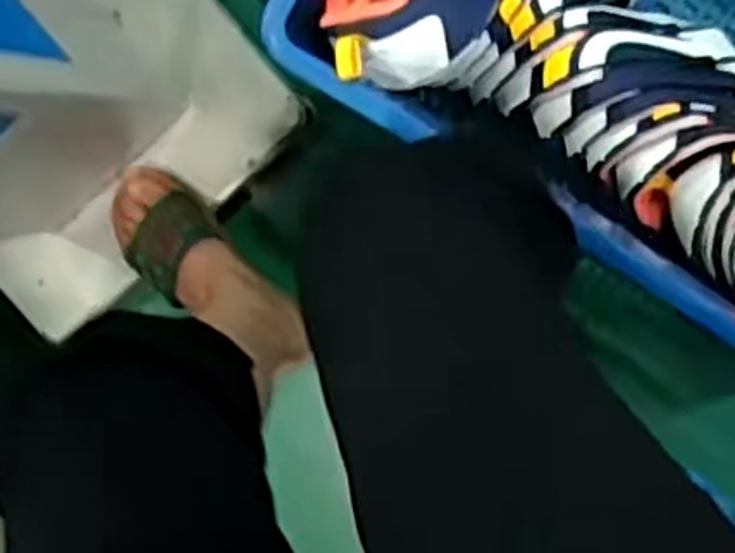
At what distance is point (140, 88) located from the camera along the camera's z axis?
102.5cm

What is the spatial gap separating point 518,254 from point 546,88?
40.0cm

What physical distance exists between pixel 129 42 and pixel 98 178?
132 mm

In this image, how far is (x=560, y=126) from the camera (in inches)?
34.74

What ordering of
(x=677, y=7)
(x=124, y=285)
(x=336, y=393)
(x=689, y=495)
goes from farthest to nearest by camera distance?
(x=124, y=285), (x=677, y=7), (x=336, y=393), (x=689, y=495)

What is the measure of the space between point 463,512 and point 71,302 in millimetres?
690

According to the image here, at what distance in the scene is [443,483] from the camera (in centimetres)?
47.3

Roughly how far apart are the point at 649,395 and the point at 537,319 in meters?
0.58

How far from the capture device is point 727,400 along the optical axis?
38.06 inches

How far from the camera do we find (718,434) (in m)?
0.98

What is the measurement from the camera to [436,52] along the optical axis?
756mm

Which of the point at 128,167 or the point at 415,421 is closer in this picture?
the point at 415,421

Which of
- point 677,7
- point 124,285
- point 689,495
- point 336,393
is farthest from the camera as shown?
point 124,285

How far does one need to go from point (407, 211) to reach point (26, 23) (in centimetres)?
40.4

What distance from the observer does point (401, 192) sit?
0.50 metres

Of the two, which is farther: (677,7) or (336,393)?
(677,7)

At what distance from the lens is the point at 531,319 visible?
1.588ft

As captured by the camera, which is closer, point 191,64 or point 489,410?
point 489,410

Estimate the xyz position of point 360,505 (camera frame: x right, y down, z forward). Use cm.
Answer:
(-0.3, 11.3, 51.1)

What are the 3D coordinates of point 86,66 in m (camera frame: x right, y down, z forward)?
(-0.262, -0.198, 1.019)

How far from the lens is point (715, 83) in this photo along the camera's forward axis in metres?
0.88

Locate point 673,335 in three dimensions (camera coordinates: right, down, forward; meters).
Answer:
(0.296, 0.057, 0.973)

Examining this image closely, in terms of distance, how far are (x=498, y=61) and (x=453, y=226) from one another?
38.7 centimetres
